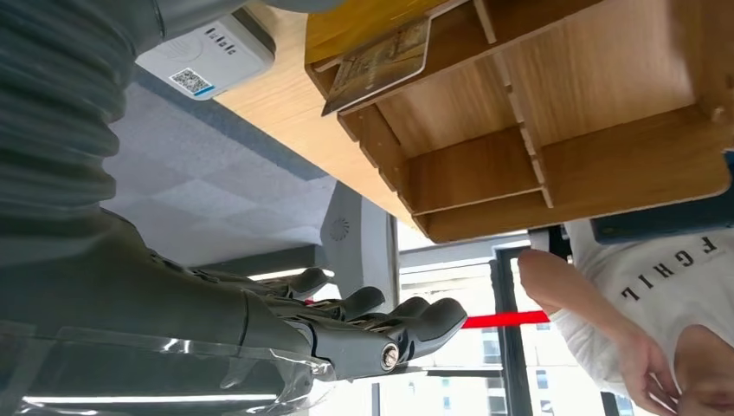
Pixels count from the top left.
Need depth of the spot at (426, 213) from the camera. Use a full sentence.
The distance from the camera to the spot at (426, 213) is 28cm.
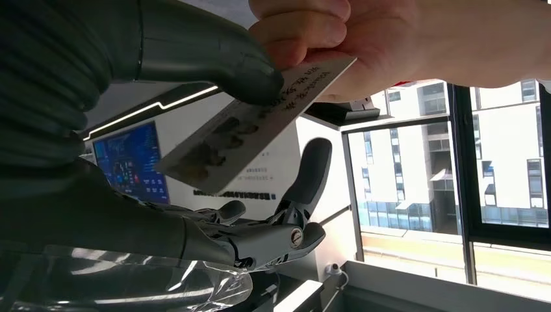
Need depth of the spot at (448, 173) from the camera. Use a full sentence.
The distance from the camera to the spot at (448, 173) is 316cm.
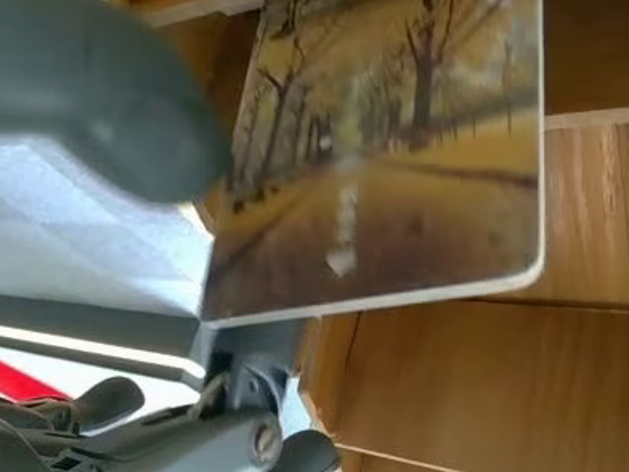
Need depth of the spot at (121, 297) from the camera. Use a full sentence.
The distance from the camera to the spot at (121, 297) is 340cm.
